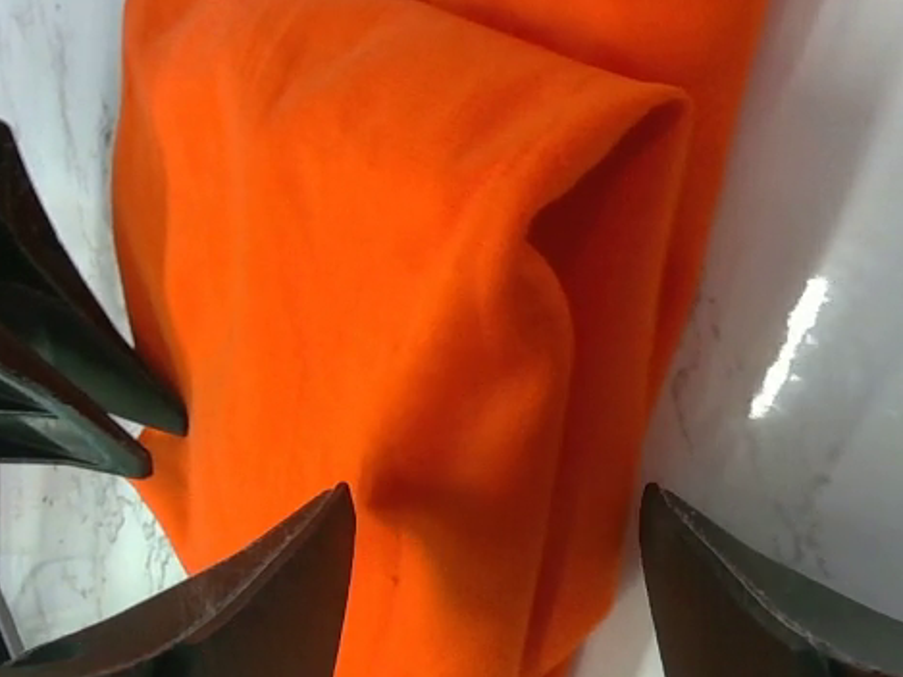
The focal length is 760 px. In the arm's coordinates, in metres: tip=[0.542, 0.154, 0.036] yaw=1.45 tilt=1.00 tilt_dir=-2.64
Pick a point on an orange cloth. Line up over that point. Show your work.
Orange cloth: at (414, 202)
Going straight down, the gripper lands at: (496, 510)
Offset right in the picture ≈ -0.004 m
Offset up in the picture ≈ 0.059 m
Picture right, in the arm's axes = (cos(yaw), sin(yaw)) = (cos(1.45), sin(1.45)) = (0.121, 0.993)
Picture up, in the arm's axes = (-sin(yaw), cos(yaw)) = (-0.993, 0.121)
Move = offset right × picture right + offset up × picture up = -0.004 × (0.121, 0.993) + 0.059 × (-0.993, 0.121) = (-0.059, 0.003) m
Target = tip + move = (0.542, 0.154) + (-0.059, 0.003) = (0.483, 0.157) m
Distance to move = √((-0.059)² + 0.003²) = 0.059 m
Lined up before moving (within 0.02 m)? 0.059 ≥ 0.02, so no
